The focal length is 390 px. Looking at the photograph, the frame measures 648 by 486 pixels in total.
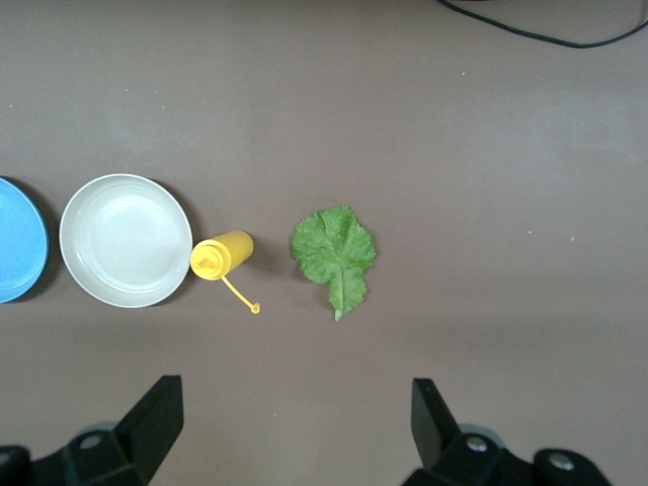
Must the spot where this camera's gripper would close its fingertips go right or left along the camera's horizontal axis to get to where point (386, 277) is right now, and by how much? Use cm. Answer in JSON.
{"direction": "right", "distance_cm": 10.1}

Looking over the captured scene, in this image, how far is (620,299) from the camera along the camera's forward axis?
0.59 meters

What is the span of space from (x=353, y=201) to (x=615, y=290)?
0.42 m

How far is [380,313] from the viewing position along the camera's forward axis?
601 mm

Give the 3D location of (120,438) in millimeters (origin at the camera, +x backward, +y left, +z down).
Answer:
(-113, 60, 56)

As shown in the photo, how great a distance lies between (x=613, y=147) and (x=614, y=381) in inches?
14.12

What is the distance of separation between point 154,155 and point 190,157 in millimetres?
55

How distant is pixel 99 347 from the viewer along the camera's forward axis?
24.46 inches

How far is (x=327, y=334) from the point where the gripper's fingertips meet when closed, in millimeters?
451

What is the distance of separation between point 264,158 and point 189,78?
15.5 cm

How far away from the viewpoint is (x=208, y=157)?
1.883 ft

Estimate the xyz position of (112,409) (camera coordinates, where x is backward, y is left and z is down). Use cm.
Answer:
(-63.5, 35.0, 27.0)

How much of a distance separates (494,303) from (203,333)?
1.485 feet

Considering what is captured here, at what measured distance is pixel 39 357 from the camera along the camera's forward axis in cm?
62.6

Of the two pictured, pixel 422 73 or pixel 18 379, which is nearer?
pixel 422 73

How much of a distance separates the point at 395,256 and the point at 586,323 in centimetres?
31.3

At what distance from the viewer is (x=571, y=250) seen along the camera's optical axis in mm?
579

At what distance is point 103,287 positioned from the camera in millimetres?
594

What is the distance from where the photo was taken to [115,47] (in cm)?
55.5

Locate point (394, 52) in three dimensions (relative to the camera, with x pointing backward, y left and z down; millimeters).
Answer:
(-546, -95, -270)

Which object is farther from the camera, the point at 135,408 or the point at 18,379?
the point at 18,379

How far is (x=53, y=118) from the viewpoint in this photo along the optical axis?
0.57 meters

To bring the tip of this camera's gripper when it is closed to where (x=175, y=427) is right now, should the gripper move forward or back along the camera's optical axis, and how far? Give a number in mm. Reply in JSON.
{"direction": "back", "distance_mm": 19}

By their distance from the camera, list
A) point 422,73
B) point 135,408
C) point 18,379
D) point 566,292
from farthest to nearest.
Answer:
1. point 18,379
2. point 566,292
3. point 422,73
4. point 135,408

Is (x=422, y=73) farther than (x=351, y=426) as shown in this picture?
No

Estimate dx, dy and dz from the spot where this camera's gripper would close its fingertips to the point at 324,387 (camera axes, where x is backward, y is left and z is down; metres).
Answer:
(-0.456, -0.007, 0.166)

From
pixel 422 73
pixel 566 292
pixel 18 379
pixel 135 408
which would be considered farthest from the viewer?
pixel 18 379
